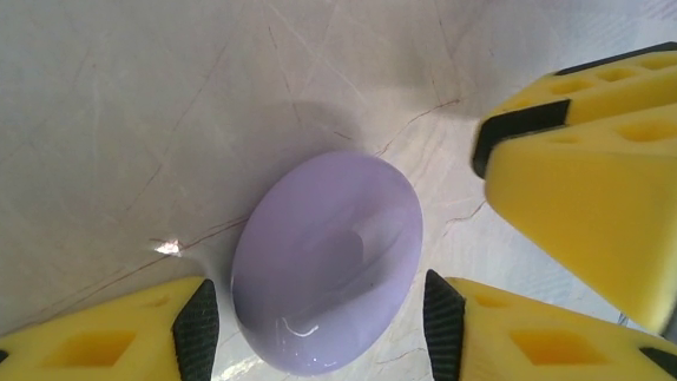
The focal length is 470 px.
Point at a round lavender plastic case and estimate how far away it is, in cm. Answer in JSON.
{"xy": [328, 251], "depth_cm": 8.7}
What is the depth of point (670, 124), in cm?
8.8
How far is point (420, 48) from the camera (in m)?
0.126
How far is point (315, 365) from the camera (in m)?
0.091
